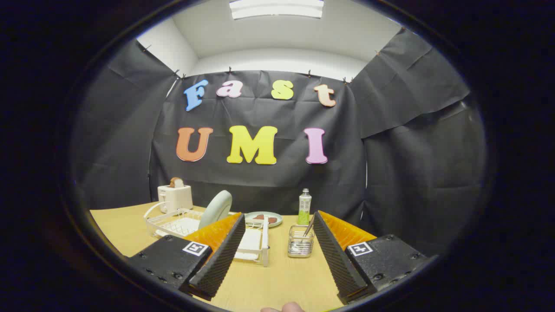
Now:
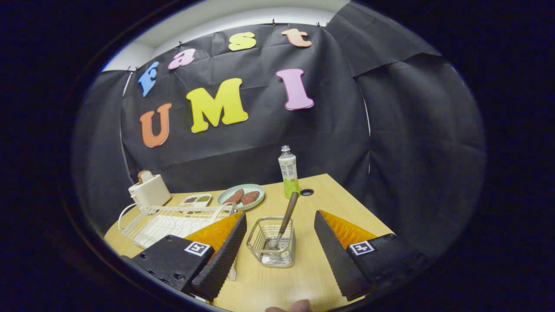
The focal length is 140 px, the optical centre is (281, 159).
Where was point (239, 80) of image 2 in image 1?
[275, 130]
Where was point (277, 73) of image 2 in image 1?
[305, 130]
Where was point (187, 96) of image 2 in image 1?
[230, 129]
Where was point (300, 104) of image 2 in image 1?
[317, 159]
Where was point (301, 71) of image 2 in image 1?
[322, 131]
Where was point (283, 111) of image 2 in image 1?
[304, 163]
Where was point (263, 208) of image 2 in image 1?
[280, 229]
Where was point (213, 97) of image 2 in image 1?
[252, 138]
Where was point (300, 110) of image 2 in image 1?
[316, 164]
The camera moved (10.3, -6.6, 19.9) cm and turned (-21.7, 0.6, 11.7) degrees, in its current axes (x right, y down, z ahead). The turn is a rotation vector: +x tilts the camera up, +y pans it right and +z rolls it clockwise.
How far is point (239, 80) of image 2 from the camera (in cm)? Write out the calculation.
Match in image 1: (275, 130)
Lens distortion: too large to triangulate
Estimated depth ≈ 64.7 cm
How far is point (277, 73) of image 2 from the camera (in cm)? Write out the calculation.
Match in image 1: (305, 130)
Lens distortion: too large to triangulate
Estimated depth ≈ 65.9 cm
